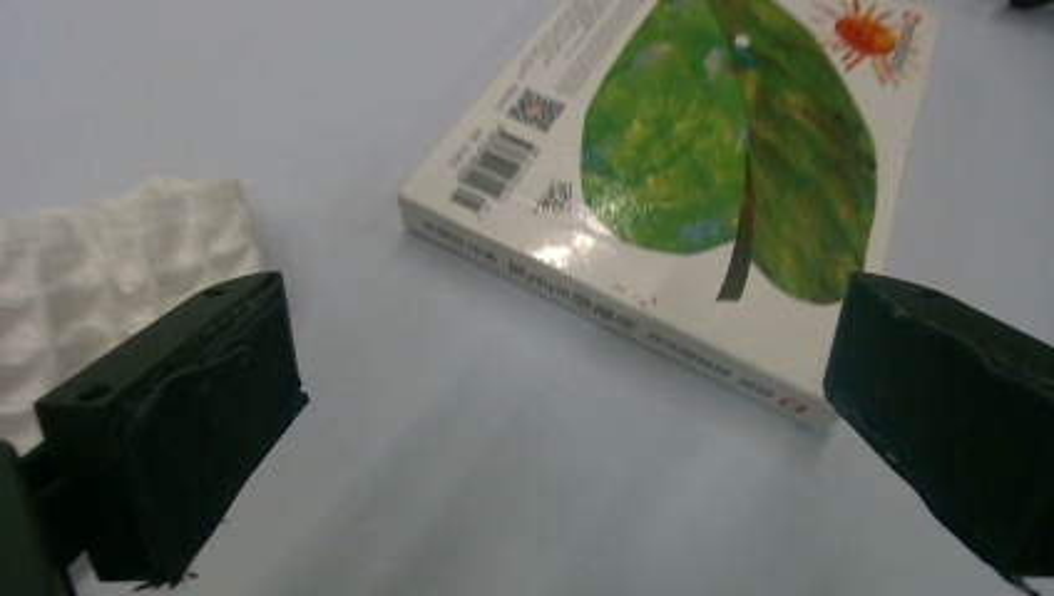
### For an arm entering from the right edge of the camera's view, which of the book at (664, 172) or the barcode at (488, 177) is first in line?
the book

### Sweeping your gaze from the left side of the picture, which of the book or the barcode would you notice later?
the book

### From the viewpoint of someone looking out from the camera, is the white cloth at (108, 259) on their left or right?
left

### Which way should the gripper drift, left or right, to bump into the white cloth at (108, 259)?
left

